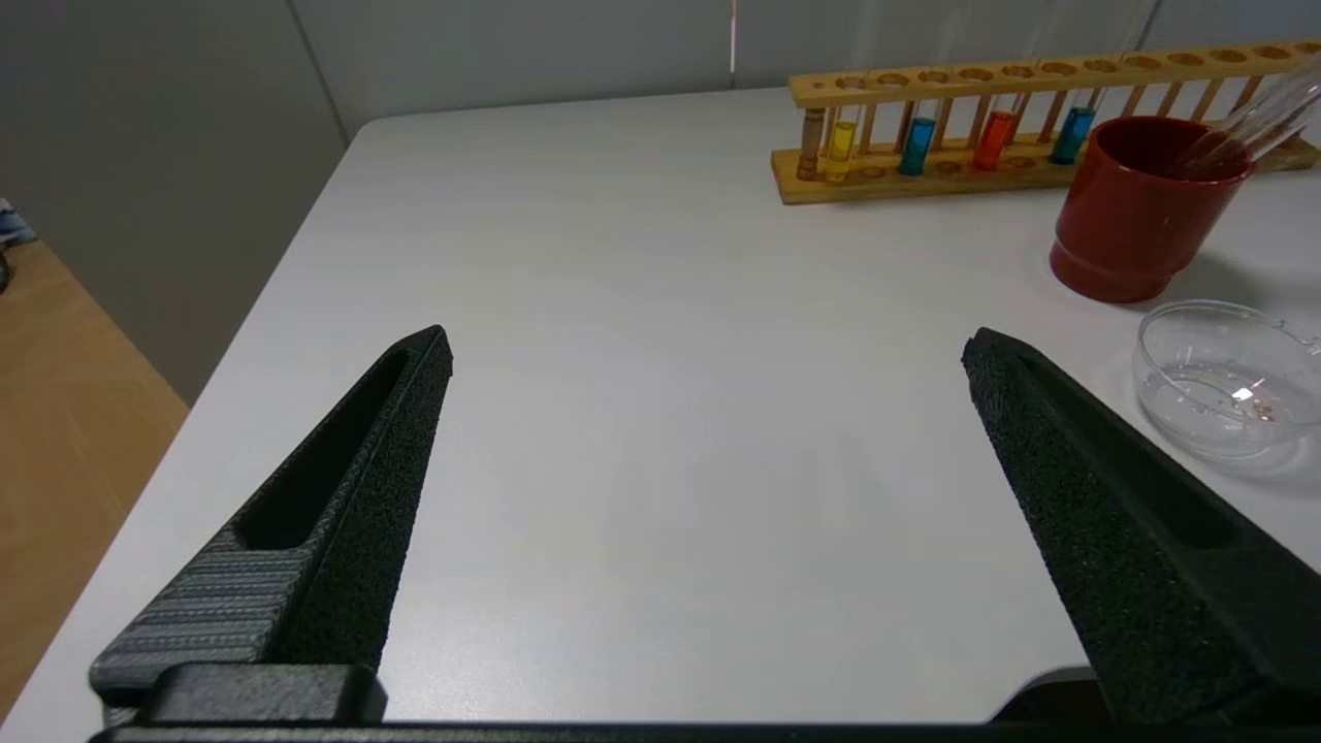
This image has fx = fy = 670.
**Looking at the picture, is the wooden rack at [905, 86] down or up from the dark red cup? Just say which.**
Up

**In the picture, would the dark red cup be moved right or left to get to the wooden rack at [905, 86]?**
Left

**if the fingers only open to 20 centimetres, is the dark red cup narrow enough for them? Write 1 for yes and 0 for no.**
1

